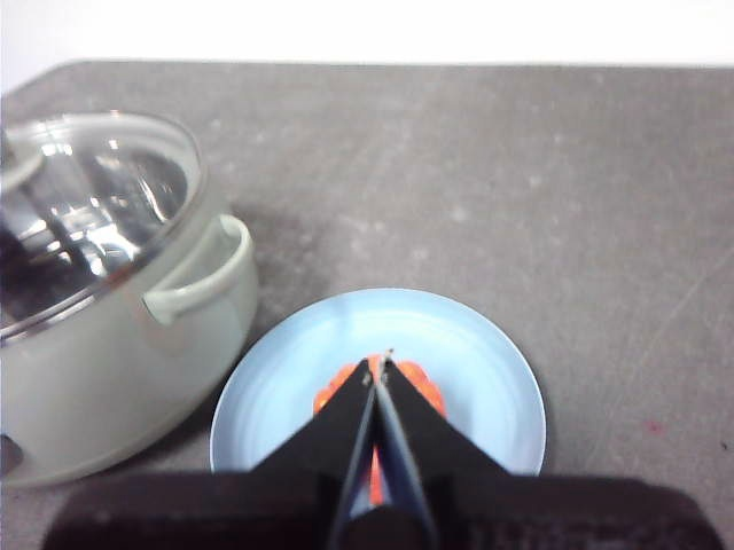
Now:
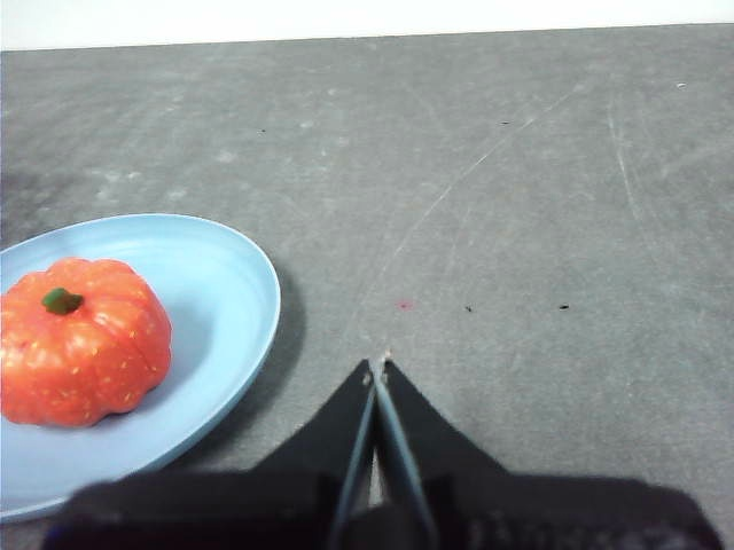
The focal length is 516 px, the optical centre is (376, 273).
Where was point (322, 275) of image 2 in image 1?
[567, 373]
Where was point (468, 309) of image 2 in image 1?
[724, 446]
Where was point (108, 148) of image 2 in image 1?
[353, 191]
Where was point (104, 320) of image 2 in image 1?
hidden
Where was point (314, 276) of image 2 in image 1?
[559, 373]
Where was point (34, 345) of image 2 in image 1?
hidden
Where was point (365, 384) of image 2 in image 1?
on the gripper
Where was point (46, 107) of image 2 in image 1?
[292, 134]
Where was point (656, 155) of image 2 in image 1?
out of view
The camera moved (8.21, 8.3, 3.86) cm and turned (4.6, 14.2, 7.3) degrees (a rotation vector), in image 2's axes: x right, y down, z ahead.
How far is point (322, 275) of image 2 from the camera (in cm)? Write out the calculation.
Same point in image 1: (567, 373)
Lens distortion: small
With the camera's turn undone = (567, 373) rotated by (-4.6, -14.2, -7.3) degrees = (446, 393)
Shift in x = 446 - 322 = 124 px
Pixels from centre = 446 - 376 = 70 px
Depth = (focal length * move right - pixels from centre * move ahead) / shift = (516 * 8.21 - 70 * 3.86) / 124 = (4236.36 - 270.2) / 124 = 3966.16 / 124 = 32.0 cm
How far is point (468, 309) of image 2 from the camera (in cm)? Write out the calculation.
Same point in image 1: (724, 446)
Lens distortion: small
With the camera's turn undone = (724, 446) rotated by (-4.6, -14.2, -7.3) degrees = (587, 434)
Shift in y = 434 - 309 = 125 px
Pixels from centre = 434 - 273 = 161 px
Depth = (focal length * move down - pixels from centre * move ahead) / shift = (516 * 8.3 - 161 * 3.86) / 125 = (4282.8 - 621.46) / 125 = 3661.34 / 125 = 29.3 cm
